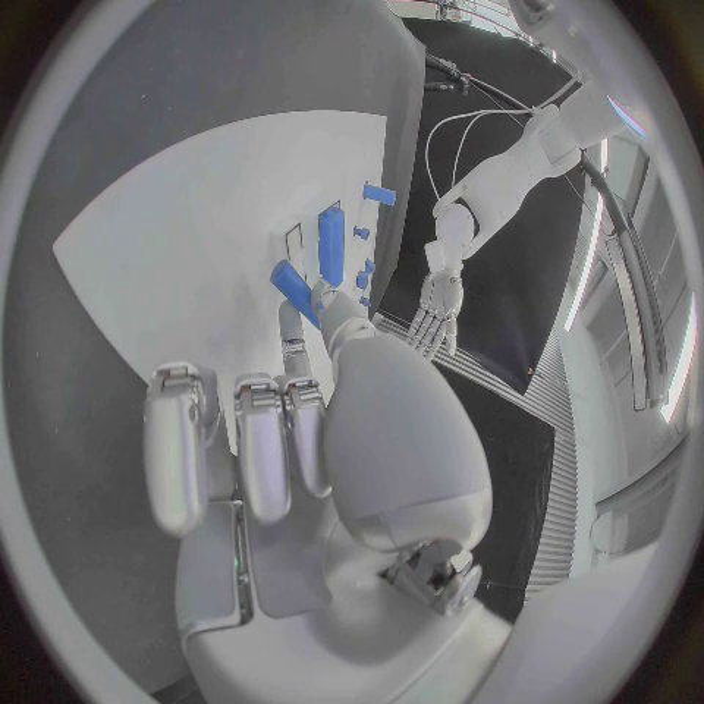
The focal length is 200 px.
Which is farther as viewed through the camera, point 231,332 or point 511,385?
point 511,385

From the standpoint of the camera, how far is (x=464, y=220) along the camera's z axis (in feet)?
0.937

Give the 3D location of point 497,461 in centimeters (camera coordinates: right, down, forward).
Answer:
(77.8, 44.8, 76.3)

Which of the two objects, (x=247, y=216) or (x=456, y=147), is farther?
(x=456, y=147)

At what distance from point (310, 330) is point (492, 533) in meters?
1.076

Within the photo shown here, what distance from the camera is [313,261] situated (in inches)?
7.57

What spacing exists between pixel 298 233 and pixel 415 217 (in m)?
0.777

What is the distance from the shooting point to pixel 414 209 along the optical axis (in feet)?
2.373

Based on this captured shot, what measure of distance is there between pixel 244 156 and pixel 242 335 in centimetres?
10.1

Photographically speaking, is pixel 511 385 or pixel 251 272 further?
pixel 511 385

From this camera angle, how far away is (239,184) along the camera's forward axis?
0.095m

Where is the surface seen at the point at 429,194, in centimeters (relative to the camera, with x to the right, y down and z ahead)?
(34.1, -50.8, 66.0)

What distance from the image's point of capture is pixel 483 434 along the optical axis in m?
0.834

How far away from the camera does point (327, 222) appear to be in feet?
0.516

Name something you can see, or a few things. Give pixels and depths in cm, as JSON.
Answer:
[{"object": "blue block", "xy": [332, 244], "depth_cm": 16.9}]

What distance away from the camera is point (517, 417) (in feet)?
2.786

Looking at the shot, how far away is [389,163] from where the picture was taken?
0.327 meters

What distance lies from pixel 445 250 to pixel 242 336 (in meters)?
0.357
